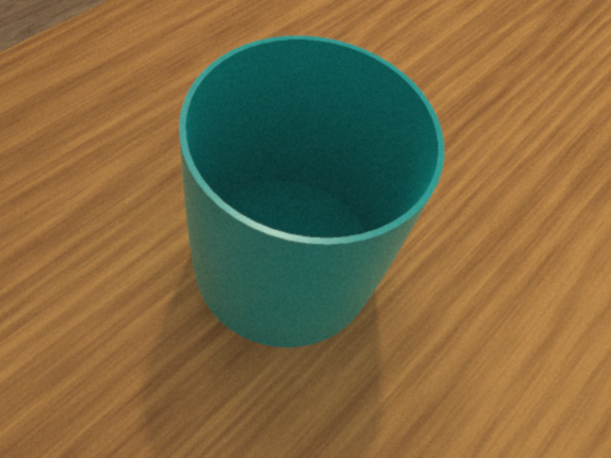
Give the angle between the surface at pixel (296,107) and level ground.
roughly 90°

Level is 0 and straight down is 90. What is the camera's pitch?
roughly 59°

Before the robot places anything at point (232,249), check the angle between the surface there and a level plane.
roughly 90°

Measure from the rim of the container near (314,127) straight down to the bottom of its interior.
roughly 10 cm

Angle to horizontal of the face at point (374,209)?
roughly 88°

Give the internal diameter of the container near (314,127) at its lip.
roughly 9 cm

